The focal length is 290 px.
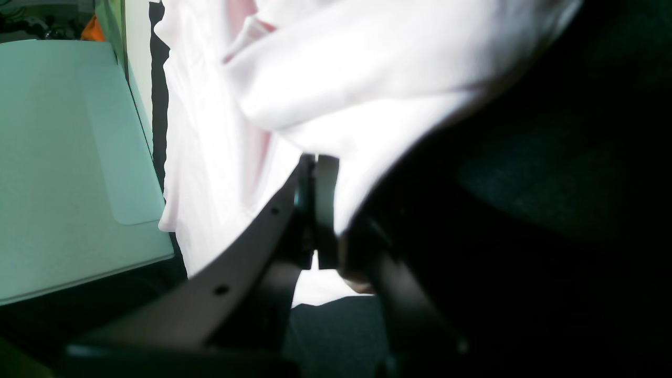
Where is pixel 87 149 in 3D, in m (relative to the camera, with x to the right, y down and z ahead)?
(-0.578, -0.093, 0.662)

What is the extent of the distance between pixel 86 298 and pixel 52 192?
0.236m

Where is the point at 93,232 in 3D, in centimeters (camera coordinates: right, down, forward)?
(-51.3, 9.0, 60.1)

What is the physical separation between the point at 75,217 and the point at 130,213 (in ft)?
0.323

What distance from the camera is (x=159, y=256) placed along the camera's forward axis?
62.8 cm

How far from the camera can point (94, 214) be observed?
0.614 meters

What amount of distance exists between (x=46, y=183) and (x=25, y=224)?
3.67 inches

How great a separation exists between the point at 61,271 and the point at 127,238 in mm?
122

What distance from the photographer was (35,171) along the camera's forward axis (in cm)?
60.6

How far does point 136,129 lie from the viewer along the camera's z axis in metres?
0.717

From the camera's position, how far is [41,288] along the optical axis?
53.8 cm

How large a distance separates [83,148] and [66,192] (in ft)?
0.367

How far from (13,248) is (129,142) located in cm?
30.0

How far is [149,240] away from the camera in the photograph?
631mm

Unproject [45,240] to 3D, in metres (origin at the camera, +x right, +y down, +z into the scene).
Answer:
(-0.583, 0.102, 0.567)

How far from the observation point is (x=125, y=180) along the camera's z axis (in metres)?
0.663

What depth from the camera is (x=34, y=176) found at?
0.601 metres

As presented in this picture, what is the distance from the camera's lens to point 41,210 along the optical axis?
0.583 metres
